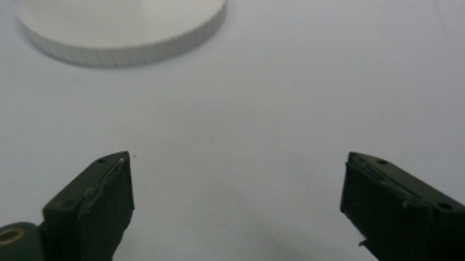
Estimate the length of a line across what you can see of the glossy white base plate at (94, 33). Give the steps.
Real size ≈ 13.3 cm
Edges: (28, 33), (212, 33)
Apparent size = 212 - 28 = 184 px
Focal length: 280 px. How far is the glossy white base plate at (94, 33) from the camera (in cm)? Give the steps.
Depth = focal length × real size / apparent size = 280 × 13.3 / 184 = 20.2 cm
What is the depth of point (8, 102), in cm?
17.0
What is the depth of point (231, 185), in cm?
14.3
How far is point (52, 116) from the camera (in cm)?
16.5
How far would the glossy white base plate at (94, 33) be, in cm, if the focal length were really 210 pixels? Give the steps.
Depth = focal length × real size / apparent size = 210 × 13.3 / 184 = 15.2 cm
